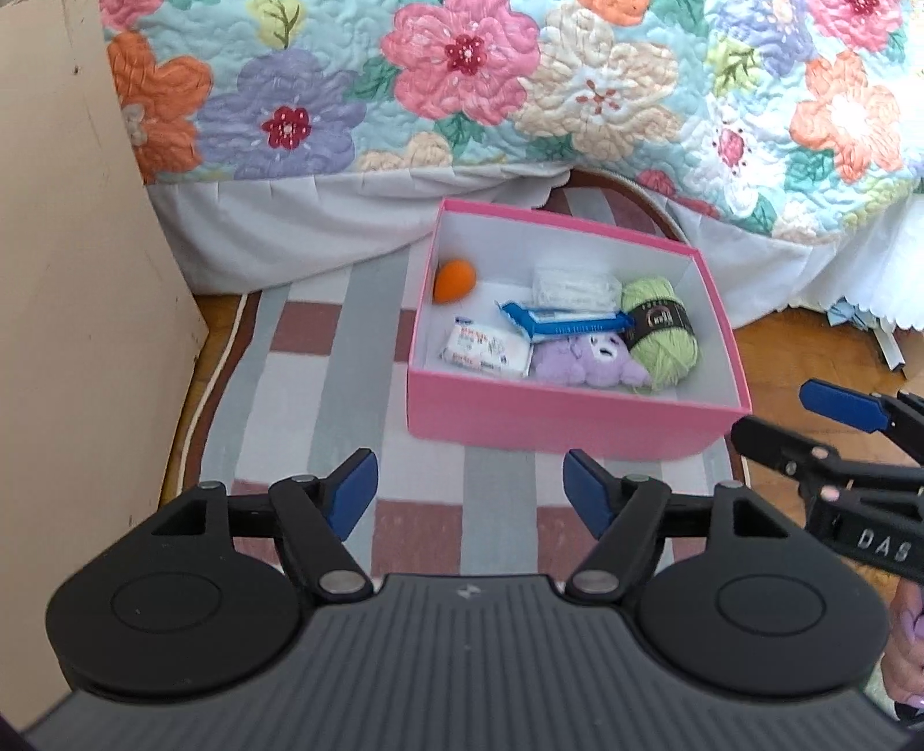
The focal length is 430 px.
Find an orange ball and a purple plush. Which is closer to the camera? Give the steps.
Orange ball: pixel (454, 282), depth: about 44.2 cm
Purple plush: pixel (598, 361), depth: about 39.2 cm
Depths: 39.2 < 44.2
Answer: purple plush
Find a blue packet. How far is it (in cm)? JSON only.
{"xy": [543, 324], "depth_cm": 39.5}
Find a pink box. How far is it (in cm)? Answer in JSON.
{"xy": [457, 405], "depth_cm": 31.5}
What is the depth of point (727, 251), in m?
0.426
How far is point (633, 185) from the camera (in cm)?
41.2
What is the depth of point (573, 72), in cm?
31.0
